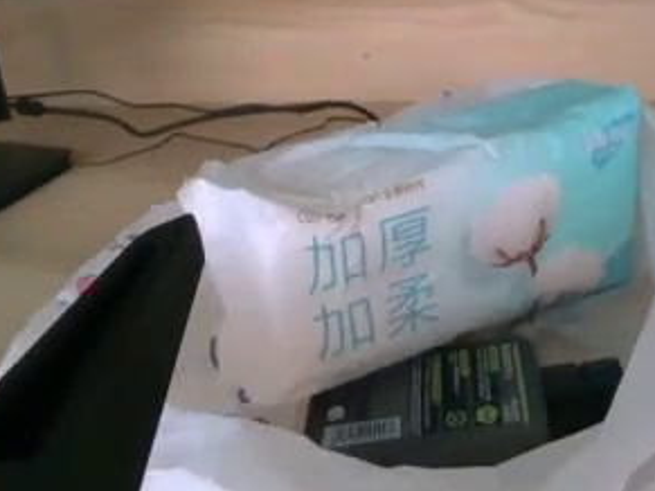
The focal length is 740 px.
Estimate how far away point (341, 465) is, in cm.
17.0
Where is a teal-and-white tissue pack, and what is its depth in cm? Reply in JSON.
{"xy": [401, 233], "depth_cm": 28.1}
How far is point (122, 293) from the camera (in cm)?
9.8
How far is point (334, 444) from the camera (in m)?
0.290
